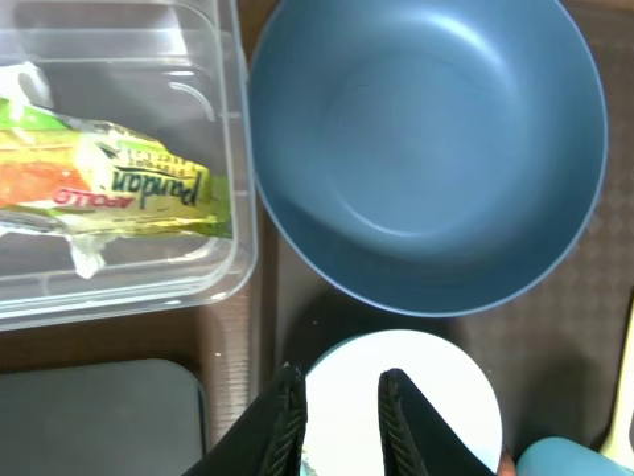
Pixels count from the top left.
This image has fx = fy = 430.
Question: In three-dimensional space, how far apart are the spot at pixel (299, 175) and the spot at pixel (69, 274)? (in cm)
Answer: Just about 14.0 centimeters.

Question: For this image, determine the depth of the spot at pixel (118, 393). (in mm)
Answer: The depth is 248 millimeters.

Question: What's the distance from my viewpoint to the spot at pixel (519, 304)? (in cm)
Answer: It's roughly 27.9 centimeters from the lens.

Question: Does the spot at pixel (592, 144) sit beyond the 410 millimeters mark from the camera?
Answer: No

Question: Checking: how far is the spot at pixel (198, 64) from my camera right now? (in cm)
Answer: I'd say 25.3 centimeters.

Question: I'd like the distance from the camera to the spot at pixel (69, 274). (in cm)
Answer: 24.4 centimeters, roughly.

